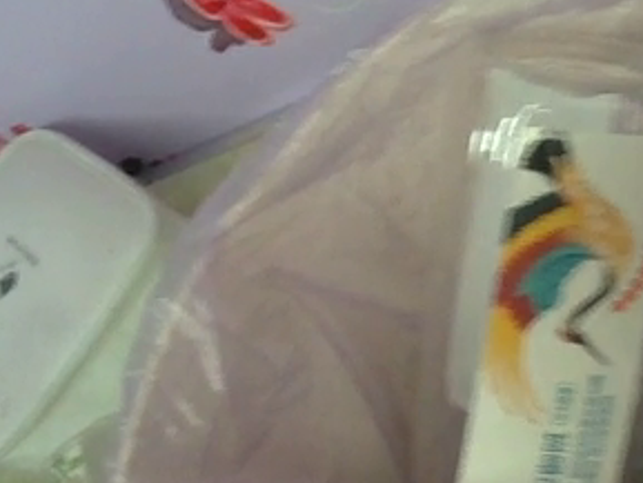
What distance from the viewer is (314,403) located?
25.1cm

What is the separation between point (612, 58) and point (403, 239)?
0.257 ft

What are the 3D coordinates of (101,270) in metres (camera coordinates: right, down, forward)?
(-0.154, 0.021, 0.617)

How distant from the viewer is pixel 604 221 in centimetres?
19.9

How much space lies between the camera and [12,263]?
0.685 meters

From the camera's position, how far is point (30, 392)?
597mm

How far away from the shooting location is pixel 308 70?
2.383 ft

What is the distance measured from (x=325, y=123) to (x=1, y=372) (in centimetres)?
47.2

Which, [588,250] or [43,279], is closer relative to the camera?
[588,250]

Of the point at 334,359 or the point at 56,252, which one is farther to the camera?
the point at 56,252

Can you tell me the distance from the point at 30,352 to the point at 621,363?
49.6 cm

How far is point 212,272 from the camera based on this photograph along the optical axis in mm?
231

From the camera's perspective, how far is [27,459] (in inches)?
24.04

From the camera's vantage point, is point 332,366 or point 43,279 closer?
point 332,366

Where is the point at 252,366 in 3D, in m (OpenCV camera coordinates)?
(-0.019, 0.034, 0.237)

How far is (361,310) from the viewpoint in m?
0.255

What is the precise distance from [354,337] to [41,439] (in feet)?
1.370
